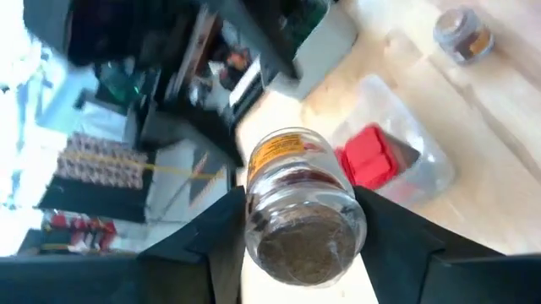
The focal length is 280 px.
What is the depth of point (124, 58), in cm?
18.0
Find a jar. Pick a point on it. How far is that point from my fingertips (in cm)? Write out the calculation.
Where the fingertips would meet: pixel (298, 202), depth ≈ 11.0 cm
Jar: pixel (305, 232), depth ≈ 7.7 cm
Forward = object depth − fingertip depth = 7.7 − 11.0 = -3.3 cm
Right of the fingertips ≈ -0.1 cm
Down from the fingertips ≈ 0.3 cm
Total distance = √(forward² + right² + down²) = √((-3.3)² + (-0.1)² + 0.3²) = 3.3 cm
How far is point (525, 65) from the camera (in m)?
0.267
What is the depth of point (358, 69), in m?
0.464
